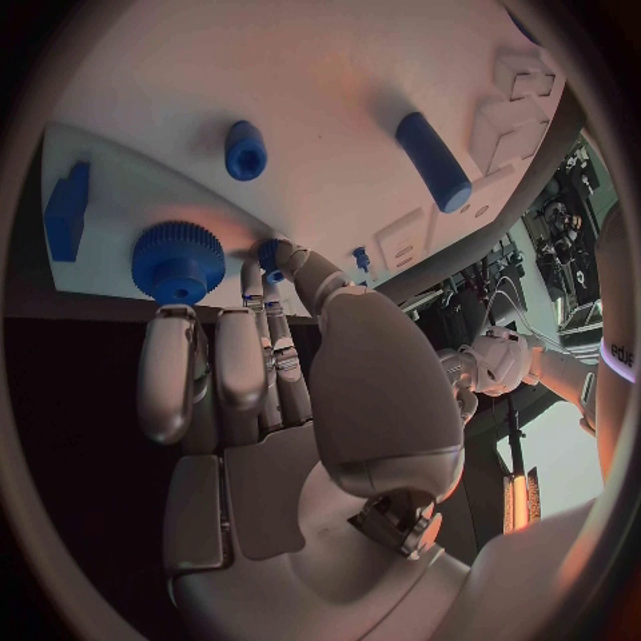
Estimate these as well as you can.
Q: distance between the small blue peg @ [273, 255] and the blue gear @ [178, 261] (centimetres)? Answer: 5.8 cm or so.
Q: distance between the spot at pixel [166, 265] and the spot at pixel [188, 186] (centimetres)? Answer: 3.7 cm or so.
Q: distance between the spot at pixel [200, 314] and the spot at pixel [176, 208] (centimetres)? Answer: 13.7 cm or so.
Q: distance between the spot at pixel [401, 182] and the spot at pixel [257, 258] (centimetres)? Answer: 11.2 cm or so.
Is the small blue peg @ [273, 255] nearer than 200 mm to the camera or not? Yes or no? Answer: Yes.
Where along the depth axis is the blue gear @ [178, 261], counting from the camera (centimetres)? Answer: That's 7.9 cm.
